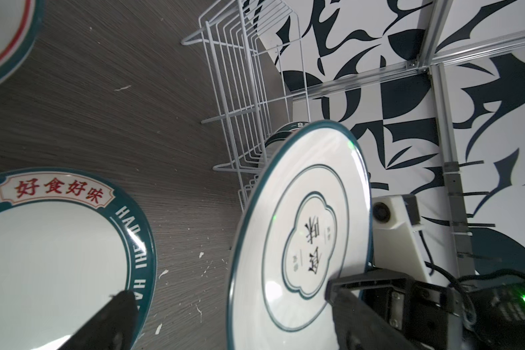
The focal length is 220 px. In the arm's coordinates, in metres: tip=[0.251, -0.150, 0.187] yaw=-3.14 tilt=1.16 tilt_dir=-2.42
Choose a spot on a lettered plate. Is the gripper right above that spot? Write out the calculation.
Lettered plate: pixel (24, 247)
Spot straight below the gripper: (63, 268)
Error right in the picture ≈ -0.024 m
Error up in the picture ≈ 0.017 m
Picture right, in the arm's axes = (cos(yaw), sin(yaw)) = (cos(-3.14), sin(-3.14)) = (-1.000, -0.002)
Picture up, in the arm's axes = (-sin(yaw), cos(yaw)) = (0.002, -1.000)
Move = error right * picture right + error up * picture up = -0.024 * (-1.000, -0.002) + 0.017 * (0.002, -1.000) = (0.024, -0.017) m
Goal = tip + move = (0.251, -0.150) + (0.024, -0.017) = (0.275, -0.167) m
Distance to move = sqrt(0.024^2 + (-0.017)^2) = 0.029 m
Lined up (within 0.02 m)? 0.029 >= 0.02, so no
